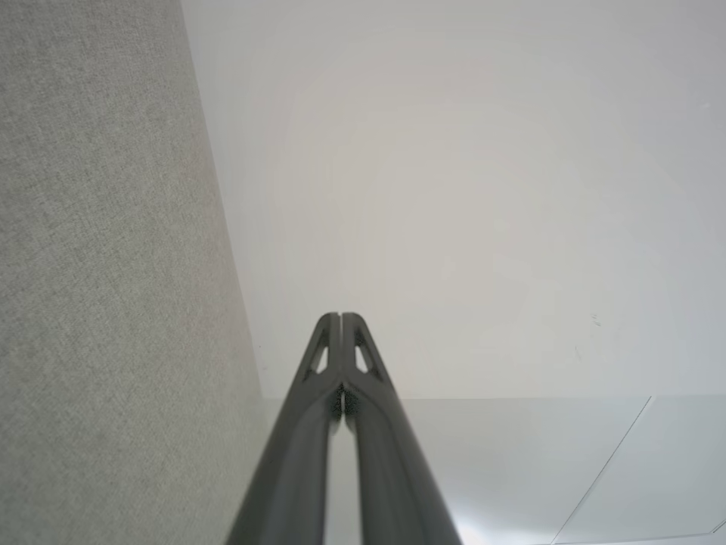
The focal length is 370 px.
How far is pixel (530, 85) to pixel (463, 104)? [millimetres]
82 mm
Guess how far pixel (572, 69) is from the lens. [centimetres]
43.4 cm
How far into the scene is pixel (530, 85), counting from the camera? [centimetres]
45.2 cm
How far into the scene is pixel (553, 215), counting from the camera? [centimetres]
54.6 cm
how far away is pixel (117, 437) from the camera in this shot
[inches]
8.0 in
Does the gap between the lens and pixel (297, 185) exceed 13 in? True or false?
True
